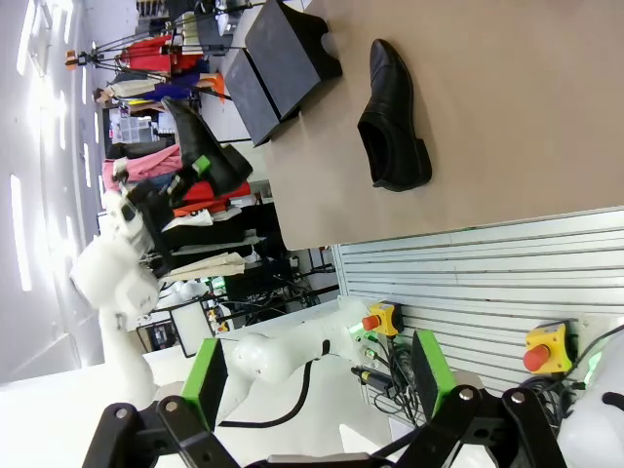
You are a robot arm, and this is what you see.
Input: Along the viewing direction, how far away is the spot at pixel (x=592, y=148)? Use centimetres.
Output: Approx. 31 cm
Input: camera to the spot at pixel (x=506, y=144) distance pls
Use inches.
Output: Approx. 17 in
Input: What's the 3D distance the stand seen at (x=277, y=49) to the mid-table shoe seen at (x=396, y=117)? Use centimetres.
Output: Approx. 40 cm
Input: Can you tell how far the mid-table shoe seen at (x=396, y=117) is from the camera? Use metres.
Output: Approx. 0.52 m
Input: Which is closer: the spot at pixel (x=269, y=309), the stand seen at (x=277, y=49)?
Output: The stand seen at (x=277, y=49)
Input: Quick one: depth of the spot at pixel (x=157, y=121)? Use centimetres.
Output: Approx. 572 cm
